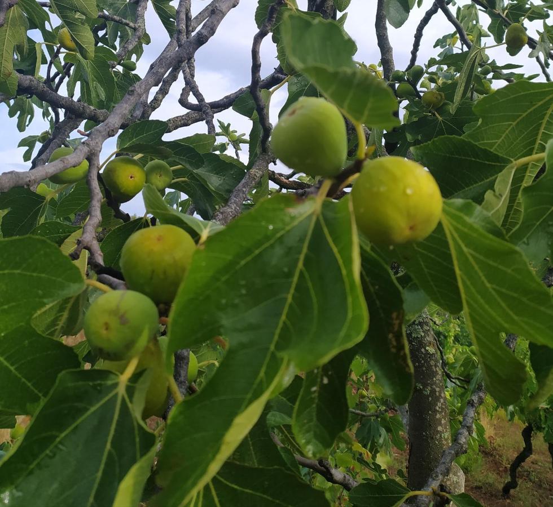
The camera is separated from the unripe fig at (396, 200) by 32.6 cm.
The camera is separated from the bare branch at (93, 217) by 48.5 cm.
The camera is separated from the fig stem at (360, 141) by 35.6 cm.
